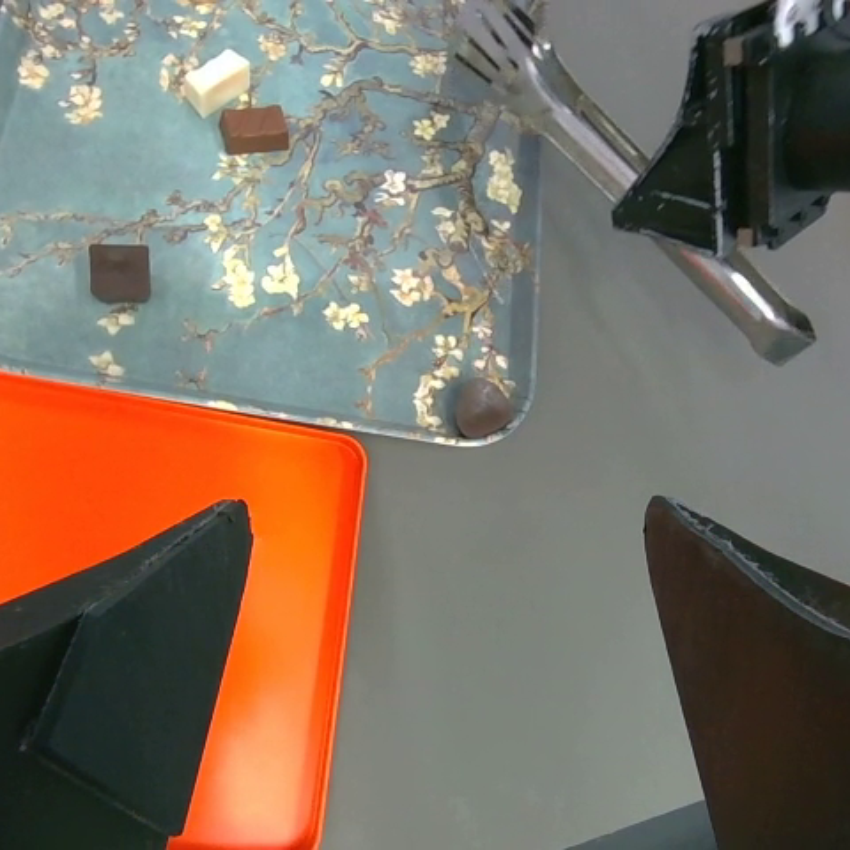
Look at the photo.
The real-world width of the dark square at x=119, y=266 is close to 3 centimetres.
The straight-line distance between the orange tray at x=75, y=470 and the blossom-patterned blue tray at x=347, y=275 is 17 centimetres.
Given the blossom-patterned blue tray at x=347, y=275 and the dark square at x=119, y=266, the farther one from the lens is the blossom-patterned blue tray.
